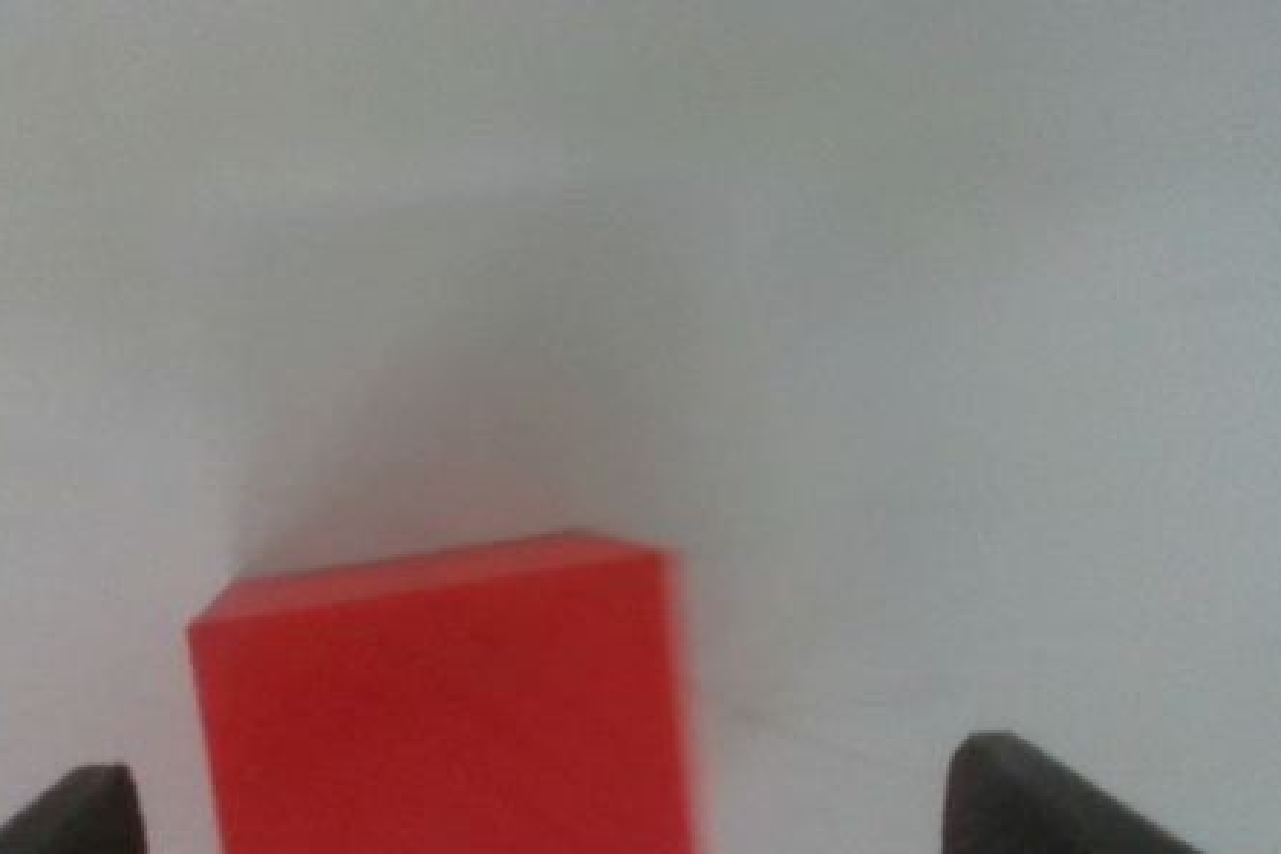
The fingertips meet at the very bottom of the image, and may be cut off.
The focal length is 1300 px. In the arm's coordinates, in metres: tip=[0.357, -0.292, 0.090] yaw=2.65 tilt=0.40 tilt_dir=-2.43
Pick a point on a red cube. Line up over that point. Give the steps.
Red cube: at (448, 780)
Spot straight below the gripper: (526, 779)
Error right in the image ≈ -0.009 m
Error up in the image ≈ 0.001 m
Image right, in the arm's axes = (cos(yaw), sin(yaw)) = (cos(2.65), sin(2.65)) = (-0.882, 0.472)
Image up, in the arm's axes = (-sin(yaw), cos(yaw)) = (-0.472, -0.882)
Move = error right · image right + error up · image up = -0.009 · (-0.882, 0.472) + 0.001 · (-0.472, -0.882) = (0.007, -0.005) m
New position = tip + move = (0.357, -0.292) + (0.007, -0.005) = (0.364, -0.297) m
Distance to move = √(0.007² + (-0.005)²) = 0.009 m
Already lined up (within 0.02 m)? 0.009 < 0.02, so yes
